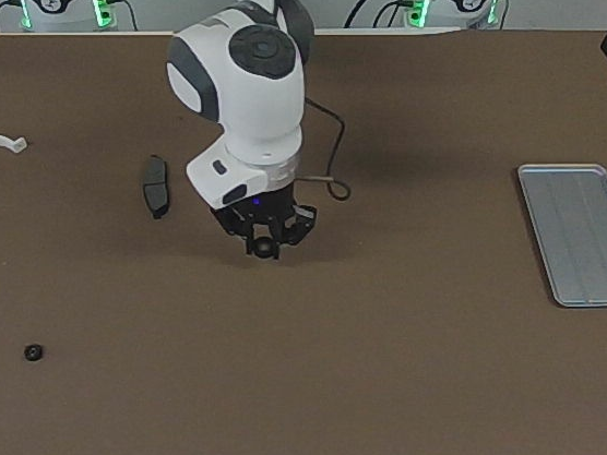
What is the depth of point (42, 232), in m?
0.993
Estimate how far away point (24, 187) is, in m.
1.044
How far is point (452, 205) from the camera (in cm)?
103.6
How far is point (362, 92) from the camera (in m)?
1.171
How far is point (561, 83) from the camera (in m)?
1.178
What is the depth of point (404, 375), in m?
0.876
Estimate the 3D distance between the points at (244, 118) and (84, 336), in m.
0.417
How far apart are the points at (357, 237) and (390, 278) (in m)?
0.079
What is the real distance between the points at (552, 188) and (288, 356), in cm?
49.5
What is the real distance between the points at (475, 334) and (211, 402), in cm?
36.7
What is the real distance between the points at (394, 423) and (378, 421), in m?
0.021
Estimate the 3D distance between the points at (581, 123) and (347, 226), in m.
0.455
